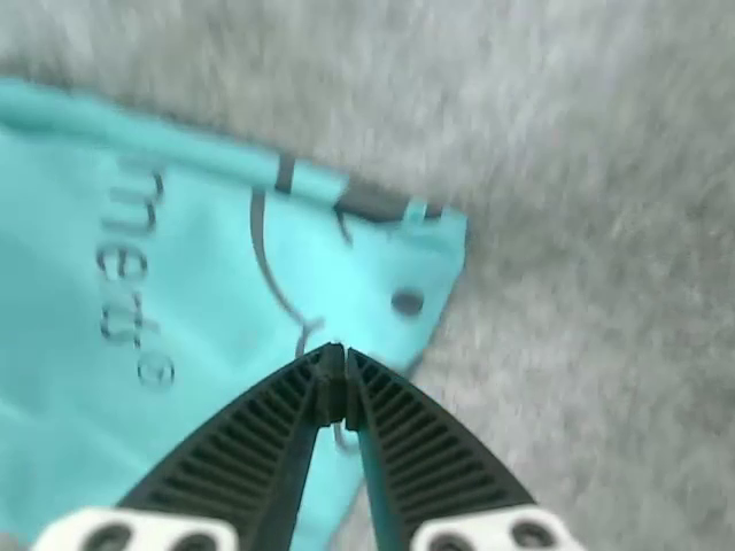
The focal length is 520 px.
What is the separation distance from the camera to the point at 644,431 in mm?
182

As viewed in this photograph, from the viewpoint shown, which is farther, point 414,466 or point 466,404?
point 466,404

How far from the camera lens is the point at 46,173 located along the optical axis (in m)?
0.14

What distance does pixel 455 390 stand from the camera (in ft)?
0.59

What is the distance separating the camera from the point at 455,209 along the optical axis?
0.16 m

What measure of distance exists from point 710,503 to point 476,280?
0.404ft

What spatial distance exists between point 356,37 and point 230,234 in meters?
0.07

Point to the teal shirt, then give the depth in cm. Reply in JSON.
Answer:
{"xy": [172, 346], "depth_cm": 16.2}

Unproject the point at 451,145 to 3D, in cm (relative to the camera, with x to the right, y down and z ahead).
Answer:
(2.2, -4.0, 15.9)

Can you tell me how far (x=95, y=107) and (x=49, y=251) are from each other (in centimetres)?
4.4

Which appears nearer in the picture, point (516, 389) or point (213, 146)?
point (213, 146)

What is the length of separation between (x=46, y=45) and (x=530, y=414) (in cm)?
19.3

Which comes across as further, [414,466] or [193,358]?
[193,358]

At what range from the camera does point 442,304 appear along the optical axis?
0.17 metres

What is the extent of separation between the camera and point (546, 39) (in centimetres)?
15.2

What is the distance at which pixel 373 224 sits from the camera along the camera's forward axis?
0.532 feet

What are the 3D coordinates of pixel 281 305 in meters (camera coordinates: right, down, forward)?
(-0.030, 0.009, 0.161)

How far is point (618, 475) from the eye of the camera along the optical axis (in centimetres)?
18.7
